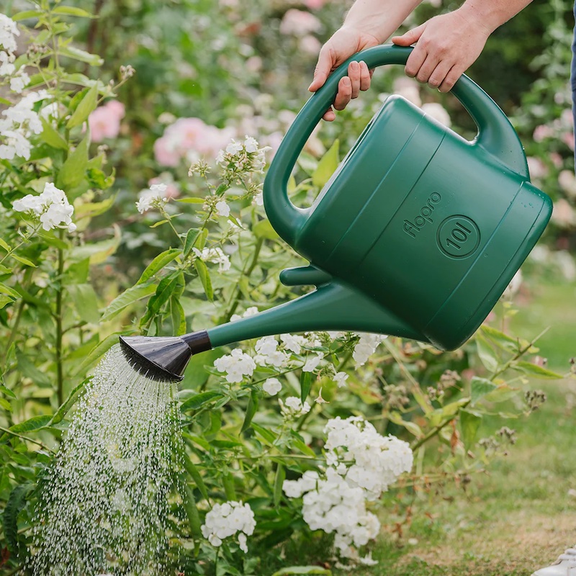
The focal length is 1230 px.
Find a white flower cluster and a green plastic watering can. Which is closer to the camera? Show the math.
White flower cluster: at (350, 482), depth ≈ 188.0 cm
Green plastic watering can: at (392, 227), depth ≈ 157.7 cm
Comparison: 157.7 < 188.0
Closer to the camera: green plastic watering can
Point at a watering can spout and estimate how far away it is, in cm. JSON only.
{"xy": [315, 315], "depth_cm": 162.3}
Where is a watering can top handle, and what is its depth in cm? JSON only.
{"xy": [320, 103], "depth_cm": 162.6}
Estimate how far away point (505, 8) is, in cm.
164.6
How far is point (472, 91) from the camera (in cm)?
164.7
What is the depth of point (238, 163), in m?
1.727
